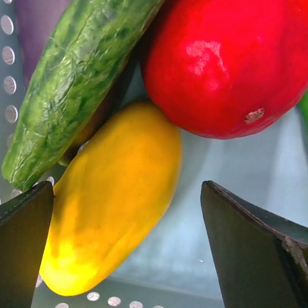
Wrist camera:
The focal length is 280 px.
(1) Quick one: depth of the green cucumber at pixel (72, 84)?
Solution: The green cucumber at pixel (72, 84) sits about 101 mm away.
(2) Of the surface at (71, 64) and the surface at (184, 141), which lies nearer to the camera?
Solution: The surface at (71, 64), by the look of it.
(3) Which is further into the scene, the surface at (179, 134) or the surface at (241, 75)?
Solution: The surface at (179, 134) is the more distant one.
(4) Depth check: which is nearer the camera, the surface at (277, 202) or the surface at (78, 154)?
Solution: The surface at (78, 154), it seems.
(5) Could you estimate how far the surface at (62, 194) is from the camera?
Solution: 134 mm.
